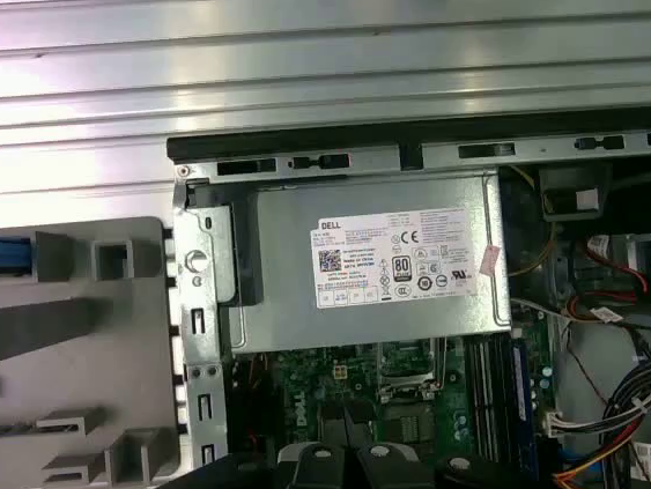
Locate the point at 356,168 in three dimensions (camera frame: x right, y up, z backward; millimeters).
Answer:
(14, 35, -213)

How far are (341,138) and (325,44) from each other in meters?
0.21

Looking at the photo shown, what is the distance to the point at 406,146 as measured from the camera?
0.21 m

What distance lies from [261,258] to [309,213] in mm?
31

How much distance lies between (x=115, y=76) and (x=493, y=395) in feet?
1.31

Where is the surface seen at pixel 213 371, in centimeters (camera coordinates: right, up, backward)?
(-5.0, -5.7, -20.3)

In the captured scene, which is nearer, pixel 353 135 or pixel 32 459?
pixel 353 135

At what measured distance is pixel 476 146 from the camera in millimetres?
216

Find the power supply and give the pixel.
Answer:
[364, 265]

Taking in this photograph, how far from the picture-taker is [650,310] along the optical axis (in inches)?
11.58

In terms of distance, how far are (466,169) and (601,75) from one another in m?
0.27

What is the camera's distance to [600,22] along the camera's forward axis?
0.40m

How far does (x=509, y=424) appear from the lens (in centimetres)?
35.2

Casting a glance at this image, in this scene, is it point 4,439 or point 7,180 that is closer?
point 4,439

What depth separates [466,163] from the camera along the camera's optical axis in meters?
0.22

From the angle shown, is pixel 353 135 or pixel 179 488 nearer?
pixel 179 488

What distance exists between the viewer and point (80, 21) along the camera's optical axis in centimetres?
37.8

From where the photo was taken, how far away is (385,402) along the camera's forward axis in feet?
1.17
